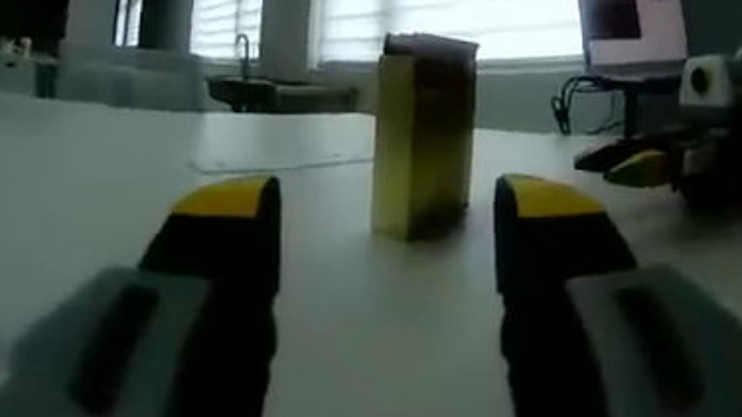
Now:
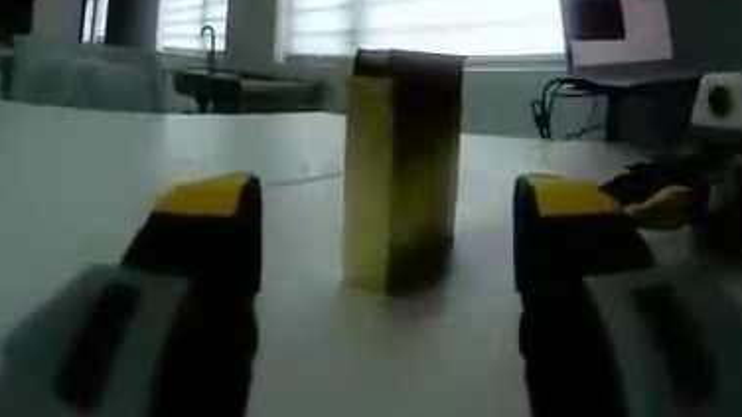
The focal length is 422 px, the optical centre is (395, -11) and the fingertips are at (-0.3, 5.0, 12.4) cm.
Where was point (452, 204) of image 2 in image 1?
[467, 178]
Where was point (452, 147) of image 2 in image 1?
[466, 129]
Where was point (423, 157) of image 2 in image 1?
[441, 136]
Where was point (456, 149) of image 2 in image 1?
[470, 130]
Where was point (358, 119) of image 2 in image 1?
[385, 109]
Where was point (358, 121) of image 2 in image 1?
[385, 110]
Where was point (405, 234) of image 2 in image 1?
[423, 201]
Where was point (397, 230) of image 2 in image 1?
[416, 197]
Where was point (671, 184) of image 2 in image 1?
[648, 149]
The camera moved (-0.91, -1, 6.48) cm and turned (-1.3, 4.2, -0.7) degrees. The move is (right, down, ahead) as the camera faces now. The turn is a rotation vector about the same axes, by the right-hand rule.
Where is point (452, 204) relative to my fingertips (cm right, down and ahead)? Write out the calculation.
Same point in image 1: (467, 178)
Lens distortion: too large to triangulate
Depth ~ 32.7 cm
Right of the camera ~ 5.0 cm
Down from the camera ~ 18.5 cm
From the fingertips = (right, down, depth) - fingertips = (5.0, 18.5, 32.7) - (-0.3, 5.0, 12.4) = (5.3, 13.5, 20.3) cm
Is that point where the fingertips would close? no
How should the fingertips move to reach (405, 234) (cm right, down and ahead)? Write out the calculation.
Same point in image 1: (423, 201)
Lens distortion: too large to triangulate
Depth ~ 25.9 cm
Right of the camera ~ 0.7 cm
Down from the camera ~ 17.1 cm
From the fingertips = (right, down, depth) - fingertips = (0.7, 17.1, 25.9) - (-0.3, 5.0, 12.4) = (1.0, 12.1, 13.5) cm
Is that point where the fingertips would close? no
